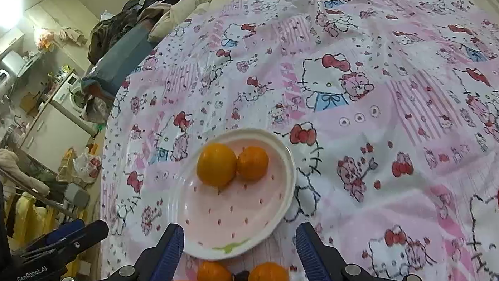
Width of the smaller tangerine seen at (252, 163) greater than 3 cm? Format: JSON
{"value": true}

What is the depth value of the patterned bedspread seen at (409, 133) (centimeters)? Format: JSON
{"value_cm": 20.4}

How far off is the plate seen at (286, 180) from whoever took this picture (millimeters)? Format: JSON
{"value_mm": 263}

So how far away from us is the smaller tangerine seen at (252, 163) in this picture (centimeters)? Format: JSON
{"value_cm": 28.6}

